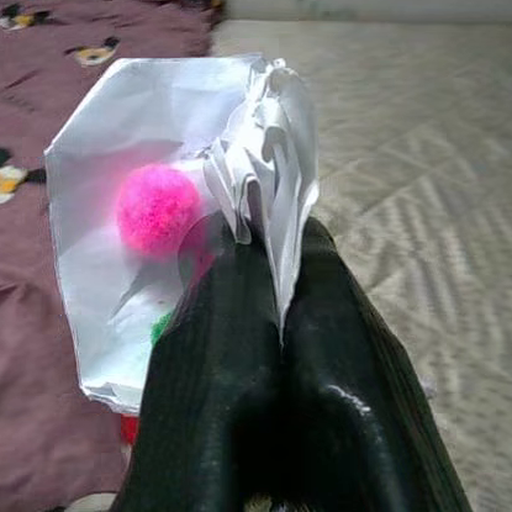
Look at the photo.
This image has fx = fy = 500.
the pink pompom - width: 2 cm.
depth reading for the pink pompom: 11 cm.
